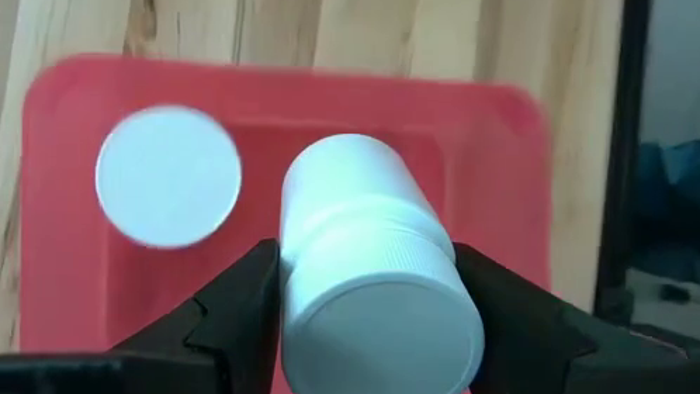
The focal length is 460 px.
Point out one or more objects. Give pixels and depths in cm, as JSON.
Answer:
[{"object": "basket", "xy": [270, 185], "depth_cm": 21.9}, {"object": "white pill bottle", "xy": [367, 282], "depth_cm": 7.5}]

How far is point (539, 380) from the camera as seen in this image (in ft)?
0.228

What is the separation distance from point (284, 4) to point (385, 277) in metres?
0.185

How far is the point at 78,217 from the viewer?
0.195 meters

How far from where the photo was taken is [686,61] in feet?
4.703

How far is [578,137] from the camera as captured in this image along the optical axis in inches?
10.65

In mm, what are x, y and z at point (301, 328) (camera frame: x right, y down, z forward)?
(-8, 22, 77)

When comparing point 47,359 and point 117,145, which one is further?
point 117,145

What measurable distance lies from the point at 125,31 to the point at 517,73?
0.205 m

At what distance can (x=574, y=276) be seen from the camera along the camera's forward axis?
0.885 feet

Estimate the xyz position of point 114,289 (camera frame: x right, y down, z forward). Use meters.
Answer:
(-0.106, 0.041, 0.199)

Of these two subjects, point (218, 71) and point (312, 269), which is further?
point (218, 71)

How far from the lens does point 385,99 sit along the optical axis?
23.6 centimetres

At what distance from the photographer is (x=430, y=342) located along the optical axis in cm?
8.0

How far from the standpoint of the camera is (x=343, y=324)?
77 mm

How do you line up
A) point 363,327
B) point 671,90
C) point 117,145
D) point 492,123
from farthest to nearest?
point 671,90, point 492,123, point 117,145, point 363,327

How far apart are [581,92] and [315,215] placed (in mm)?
236
